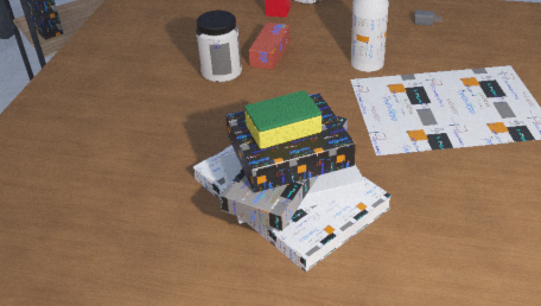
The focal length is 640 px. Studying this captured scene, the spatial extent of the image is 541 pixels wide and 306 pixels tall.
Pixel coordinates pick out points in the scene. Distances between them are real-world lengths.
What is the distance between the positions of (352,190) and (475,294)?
8.08 inches

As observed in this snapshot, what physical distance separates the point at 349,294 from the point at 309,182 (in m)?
0.154

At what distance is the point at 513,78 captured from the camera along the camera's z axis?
1111mm

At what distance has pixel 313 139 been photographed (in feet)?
2.702

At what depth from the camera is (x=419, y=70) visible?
3.753ft

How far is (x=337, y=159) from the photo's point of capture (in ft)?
2.696

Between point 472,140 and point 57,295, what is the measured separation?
0.637m

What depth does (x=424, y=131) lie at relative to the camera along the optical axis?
39.80 inches

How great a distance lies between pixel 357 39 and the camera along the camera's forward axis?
1117mm

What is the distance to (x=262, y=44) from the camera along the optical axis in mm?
1167

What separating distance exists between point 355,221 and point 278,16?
0.616 meters

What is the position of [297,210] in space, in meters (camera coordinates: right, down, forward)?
(0.036, 0.077, 0.857)

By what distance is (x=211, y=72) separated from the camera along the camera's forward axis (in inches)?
44.30

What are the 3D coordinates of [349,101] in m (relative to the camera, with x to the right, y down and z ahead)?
(0.135, -0.088, 1.081)

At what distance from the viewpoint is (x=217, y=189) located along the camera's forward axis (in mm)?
903

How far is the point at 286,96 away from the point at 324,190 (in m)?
0.135

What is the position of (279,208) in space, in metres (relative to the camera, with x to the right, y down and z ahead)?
(0.011, 0.068, 0.789)
